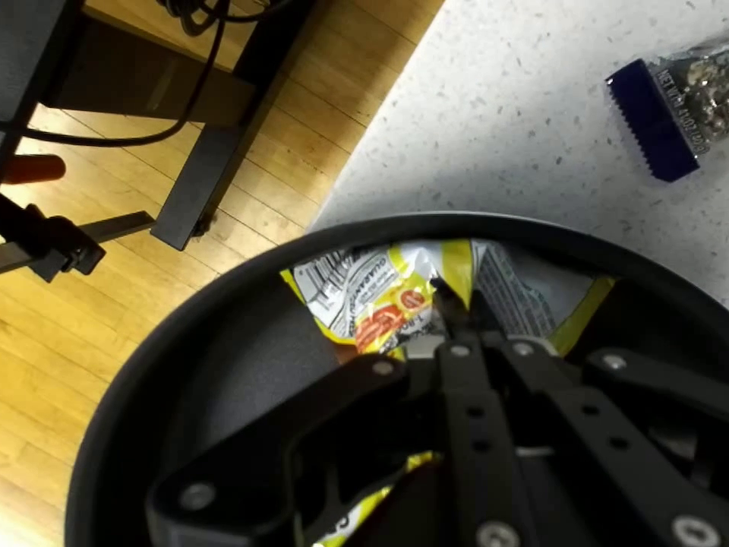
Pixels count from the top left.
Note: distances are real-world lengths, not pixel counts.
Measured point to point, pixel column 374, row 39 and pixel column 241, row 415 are 925 mm apart.
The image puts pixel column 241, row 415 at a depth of 252 mm.
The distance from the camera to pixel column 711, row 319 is 175 mm.
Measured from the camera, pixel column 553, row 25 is 214 mm away.
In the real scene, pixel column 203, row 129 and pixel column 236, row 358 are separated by 863 mm, point to point.
